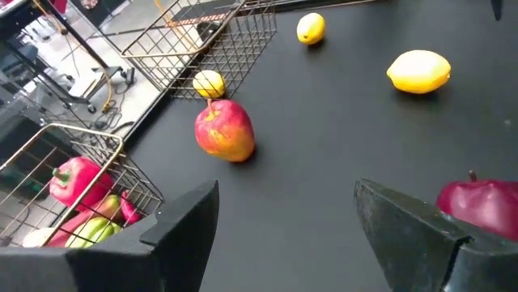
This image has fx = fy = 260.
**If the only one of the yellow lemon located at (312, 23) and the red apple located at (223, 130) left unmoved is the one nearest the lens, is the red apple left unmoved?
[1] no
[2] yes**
[2]

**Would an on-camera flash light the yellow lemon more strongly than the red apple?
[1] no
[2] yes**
[1]

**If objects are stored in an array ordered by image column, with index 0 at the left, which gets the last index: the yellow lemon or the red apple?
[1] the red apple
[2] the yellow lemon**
[2]

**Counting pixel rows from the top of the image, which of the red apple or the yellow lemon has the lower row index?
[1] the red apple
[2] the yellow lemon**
[2]

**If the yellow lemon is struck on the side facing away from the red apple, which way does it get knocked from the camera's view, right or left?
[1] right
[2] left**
[2]

